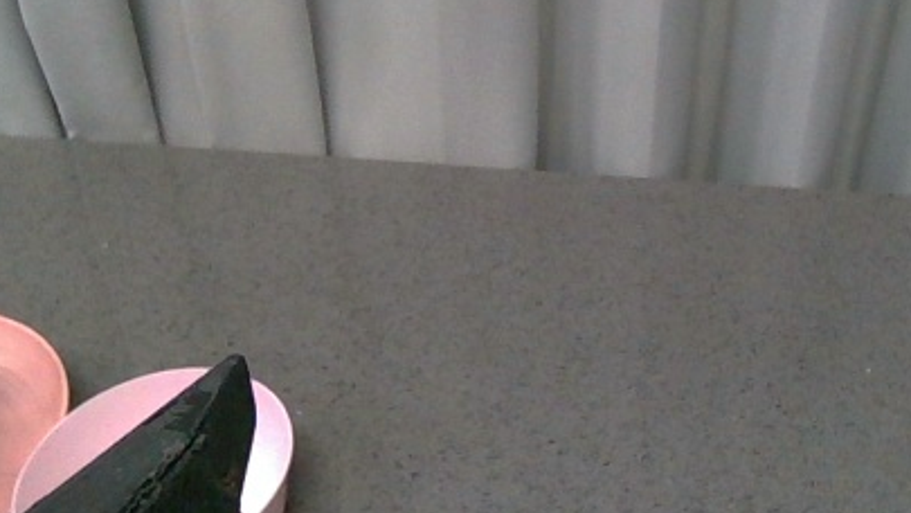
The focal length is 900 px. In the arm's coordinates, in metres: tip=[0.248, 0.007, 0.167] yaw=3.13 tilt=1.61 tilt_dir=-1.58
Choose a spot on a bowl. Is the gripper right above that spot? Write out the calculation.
Bowl: pixel (82, 437)
Where the gripper would land: below the image
Offset right in the image ~ -0.232 m
Offset up in the image ~ 0.245 m
Image right, in the arm's axes = (cos(yaw), sin(yaw)) = (cos(3.13), sin(3.13)) = (-1.000, 0.012)
Image up, in the arm's axes = (-sin(yaw), cos(yaw)) = (-0.012, -1.000)
Move = offset right * image right + offset up * image up = -0.232 * (-1.000, 0.012) + 0.245 * (-0.012, -1.000) = (0.229, -0.248) m
Goal = tip + move = (0.248, 0.007) + (0.229, -0.248) = (0.477, -0.241) m
Length of the move = sqrt(0.229**2 + (-0.248)**2) = 0.338 m
Lined up (within 0.02 m)? 0.338 >= 0.02, so no
